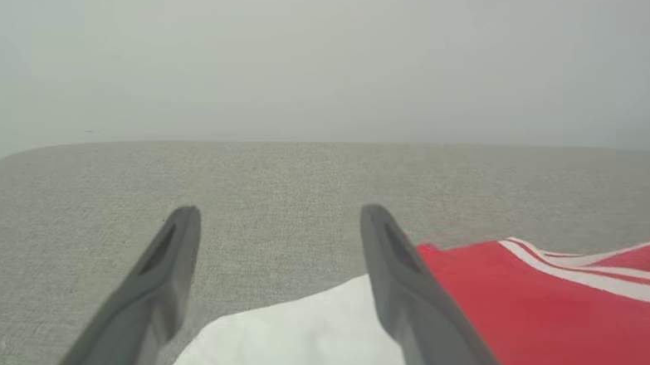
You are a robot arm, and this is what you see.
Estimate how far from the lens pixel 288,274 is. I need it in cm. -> 23.9 cm
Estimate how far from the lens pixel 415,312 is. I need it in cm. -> 7.4 cm
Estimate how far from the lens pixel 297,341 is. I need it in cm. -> 19.0 cm
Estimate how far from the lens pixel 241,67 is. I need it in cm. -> 52.9 cm
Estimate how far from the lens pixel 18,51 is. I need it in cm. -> 52.1 cm
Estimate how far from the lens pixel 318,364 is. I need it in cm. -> 17.9 cm
